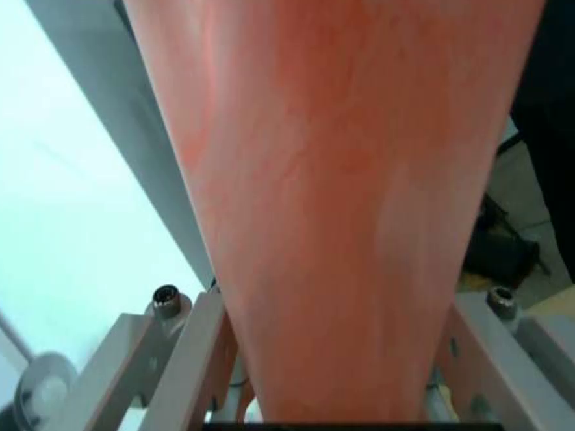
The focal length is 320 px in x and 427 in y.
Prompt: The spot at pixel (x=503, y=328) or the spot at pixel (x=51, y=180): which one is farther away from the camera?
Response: the spot at pixel (x=51, y=180)

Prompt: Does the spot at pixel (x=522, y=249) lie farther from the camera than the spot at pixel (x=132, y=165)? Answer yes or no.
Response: yes

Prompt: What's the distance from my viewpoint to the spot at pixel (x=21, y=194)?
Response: 66 cm

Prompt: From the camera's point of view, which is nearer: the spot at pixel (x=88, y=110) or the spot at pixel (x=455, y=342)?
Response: the spot at pixel (x=455, y=342)

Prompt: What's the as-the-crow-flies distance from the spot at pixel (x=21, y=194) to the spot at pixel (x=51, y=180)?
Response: 9 cm

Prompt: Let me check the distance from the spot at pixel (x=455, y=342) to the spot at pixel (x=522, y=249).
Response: 198 cm

